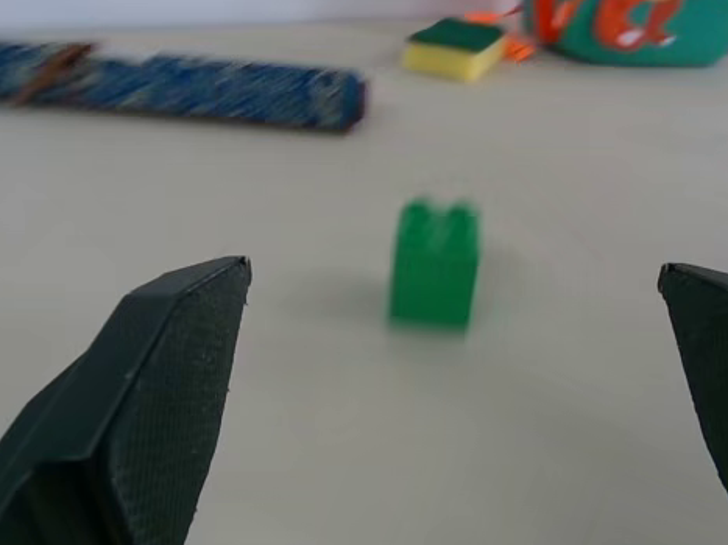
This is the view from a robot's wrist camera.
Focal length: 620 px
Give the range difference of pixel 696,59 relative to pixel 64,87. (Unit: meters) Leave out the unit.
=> 0.168
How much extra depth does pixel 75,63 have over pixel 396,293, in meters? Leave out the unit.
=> 0.181
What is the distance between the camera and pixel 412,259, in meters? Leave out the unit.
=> 0.217
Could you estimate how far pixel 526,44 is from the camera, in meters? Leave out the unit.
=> 0.621
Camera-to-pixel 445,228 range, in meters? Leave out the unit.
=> 0.225
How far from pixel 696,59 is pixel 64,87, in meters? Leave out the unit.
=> 0.560
